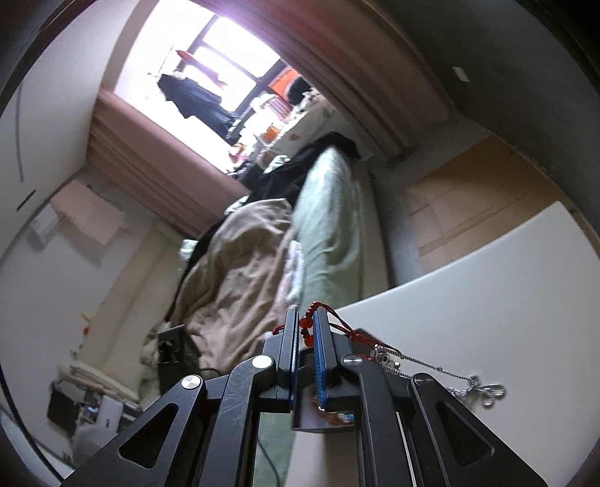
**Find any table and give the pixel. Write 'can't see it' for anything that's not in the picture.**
(487,300)

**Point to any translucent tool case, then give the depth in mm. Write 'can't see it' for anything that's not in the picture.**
can't see it

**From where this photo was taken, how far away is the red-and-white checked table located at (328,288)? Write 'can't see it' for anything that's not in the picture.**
can't see it

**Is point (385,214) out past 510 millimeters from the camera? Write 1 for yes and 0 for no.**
1

